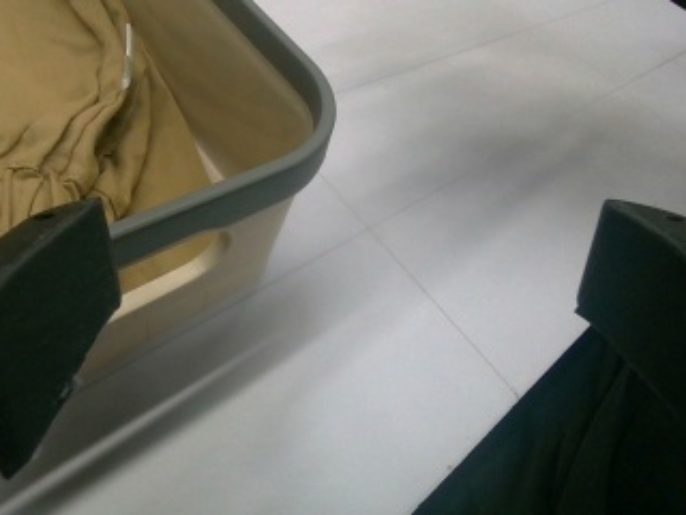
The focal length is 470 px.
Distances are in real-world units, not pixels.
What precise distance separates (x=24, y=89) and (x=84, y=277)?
0.188m

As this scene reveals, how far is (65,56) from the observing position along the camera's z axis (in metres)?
0.225

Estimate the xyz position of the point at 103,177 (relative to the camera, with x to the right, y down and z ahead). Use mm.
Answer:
(-95, -32, 180)

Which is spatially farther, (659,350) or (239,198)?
(239,198)

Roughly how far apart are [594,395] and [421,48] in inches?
10.41

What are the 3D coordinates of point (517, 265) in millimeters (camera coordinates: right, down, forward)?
(95, 4, 259)

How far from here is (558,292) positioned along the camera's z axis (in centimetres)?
25.6

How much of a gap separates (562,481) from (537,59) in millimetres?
323

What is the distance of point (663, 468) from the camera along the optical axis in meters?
0.240

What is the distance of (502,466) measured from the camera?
0.691ft

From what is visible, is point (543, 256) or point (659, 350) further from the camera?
point (543, 256)

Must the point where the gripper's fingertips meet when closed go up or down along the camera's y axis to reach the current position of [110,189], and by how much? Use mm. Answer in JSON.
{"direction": "up", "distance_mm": 22}

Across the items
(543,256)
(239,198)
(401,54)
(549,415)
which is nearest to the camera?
(239,198)

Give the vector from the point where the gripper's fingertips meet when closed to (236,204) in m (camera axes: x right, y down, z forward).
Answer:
(-0.029, -0.010, 0.020)

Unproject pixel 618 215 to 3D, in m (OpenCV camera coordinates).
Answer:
(0.046, -0.007, 0.080)

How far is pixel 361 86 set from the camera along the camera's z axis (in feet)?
1.011

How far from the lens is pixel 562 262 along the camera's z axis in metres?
0.270

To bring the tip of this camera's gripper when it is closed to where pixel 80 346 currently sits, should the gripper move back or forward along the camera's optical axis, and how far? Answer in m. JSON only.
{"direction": "back", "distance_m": 0.036}

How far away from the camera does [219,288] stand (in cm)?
17.6

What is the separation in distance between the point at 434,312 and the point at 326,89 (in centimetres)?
12.0

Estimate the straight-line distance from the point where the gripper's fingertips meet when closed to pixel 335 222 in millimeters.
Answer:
132

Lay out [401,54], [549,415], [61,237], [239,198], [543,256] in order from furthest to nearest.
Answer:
[401,54], [543,256], [549,415], [239,198], [61,237]

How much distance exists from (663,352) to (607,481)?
0.708 feet

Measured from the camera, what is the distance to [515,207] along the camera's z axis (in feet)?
0.935

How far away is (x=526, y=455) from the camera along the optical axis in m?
0.223

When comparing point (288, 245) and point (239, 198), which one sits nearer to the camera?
point (239, 198)

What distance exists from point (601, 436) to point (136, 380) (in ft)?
0.767
